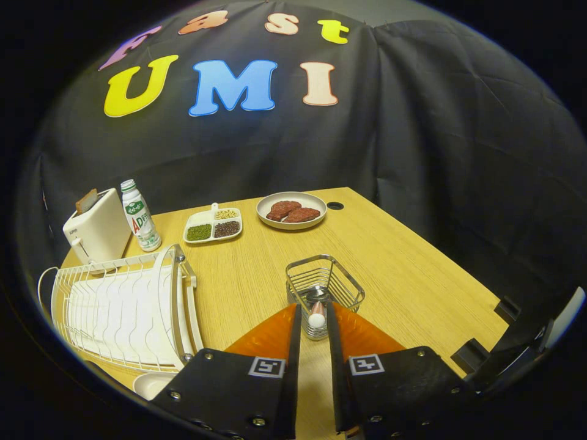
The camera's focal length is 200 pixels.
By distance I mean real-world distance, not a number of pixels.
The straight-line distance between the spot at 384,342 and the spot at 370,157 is 107.1 centimetres.
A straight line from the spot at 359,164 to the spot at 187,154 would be 82.4 centimetres long.
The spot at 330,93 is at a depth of 76.7 centimetres.
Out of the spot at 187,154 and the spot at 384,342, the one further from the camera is the spot at 187,154.
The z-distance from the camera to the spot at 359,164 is 97.9 centimetres.
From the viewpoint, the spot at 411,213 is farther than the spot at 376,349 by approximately 80.0 centimetres.
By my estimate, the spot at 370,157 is 97.6 centimetres from the camera.
